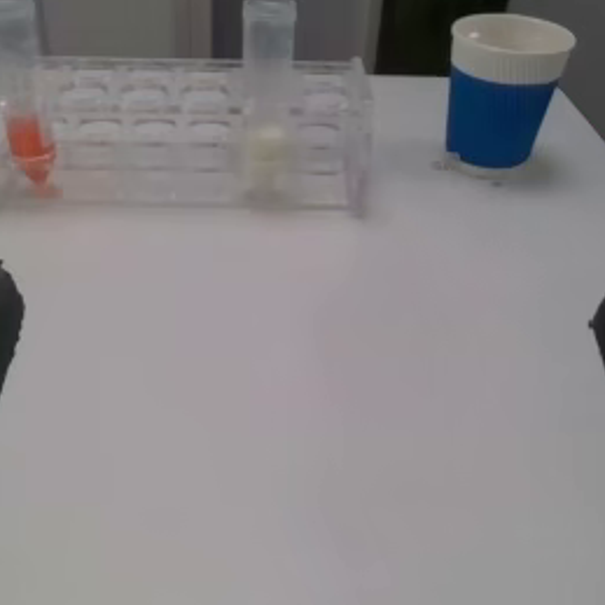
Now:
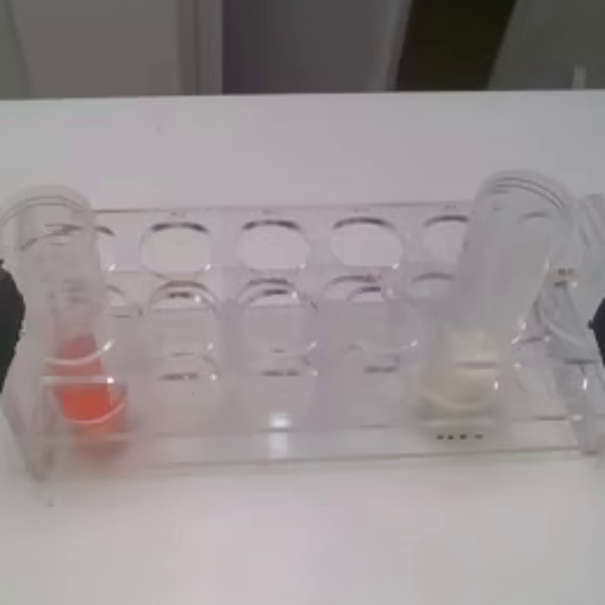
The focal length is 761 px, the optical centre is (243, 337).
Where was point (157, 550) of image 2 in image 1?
[59, 229]
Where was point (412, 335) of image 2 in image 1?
[234, 123]
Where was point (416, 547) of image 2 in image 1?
[224, 239]
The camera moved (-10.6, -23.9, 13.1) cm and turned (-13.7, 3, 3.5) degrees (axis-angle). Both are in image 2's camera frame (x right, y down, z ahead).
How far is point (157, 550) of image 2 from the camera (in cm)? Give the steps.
In image 1: (59, 229)
Lens distortion: small
Without the rotation = (59, 229) rotated by (13.7, -3, -3.5) degrees = (-10, 44)
Parallax in y = 44 − 550 = -506 px
Pixels from centre = 44 − 337 = -293 px
Depth = (focal length × move down − pixels from centre × move ahead) / parallax = (761 × (-23.9) − (-293) × 13.1) / (-506) = (-18187.9 − (-3838.3)) / (-506) = -14349.6 / (-506) = 28.4 cm
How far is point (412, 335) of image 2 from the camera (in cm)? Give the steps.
In image 1: (234, 123)
Lens distortion: small
Without the rotation = (234, 123) rotated by (13.7, -3, -3.5) degrees = (170, -90)
Parallax in y = -90 − 335 = -425 px
Pixels from centre = -90 − 337 = -427 px
Depth = (focal length × move down − pixels from centre × move ahead) / parallax = (761 × (-23.9) − (-427) × 13.1) / (-425) = (-18187.9 − (-5593.7)) / (-425) = -12594.2 / (-425) = 29.6 cm
